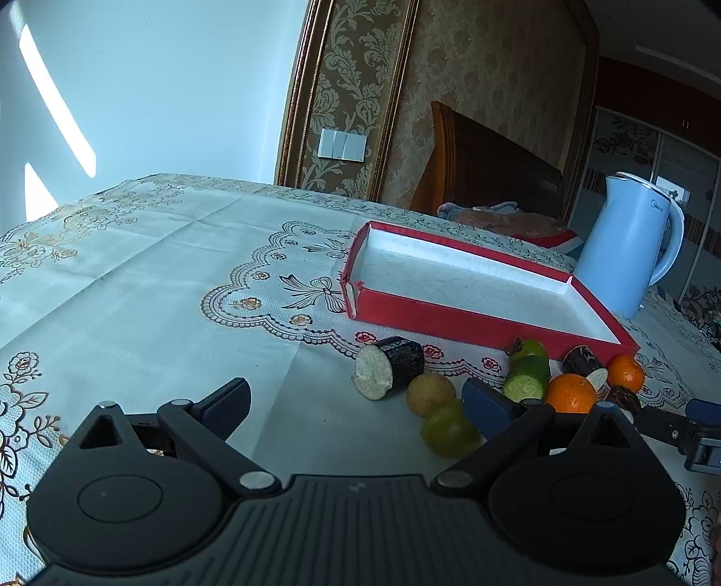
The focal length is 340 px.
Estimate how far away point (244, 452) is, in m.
0.145
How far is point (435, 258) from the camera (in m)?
0.433
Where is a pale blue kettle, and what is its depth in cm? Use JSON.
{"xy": [617, 267], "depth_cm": 43.2}
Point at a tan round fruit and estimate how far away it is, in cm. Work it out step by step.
Location: (429, 391)
Endpoints: (407, 404), (449, 379)
Span in the image = sqrt((449 - 407)^2 + (404 - 379)^2) = 49 px
Actual span: about 2.9 cm
Depth = focal length * actual span / span in the image = 340 * 2.9 / 49 = 20.1 cm
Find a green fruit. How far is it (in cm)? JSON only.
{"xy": [527, 346], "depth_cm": 24.1}
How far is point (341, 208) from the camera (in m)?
0.596
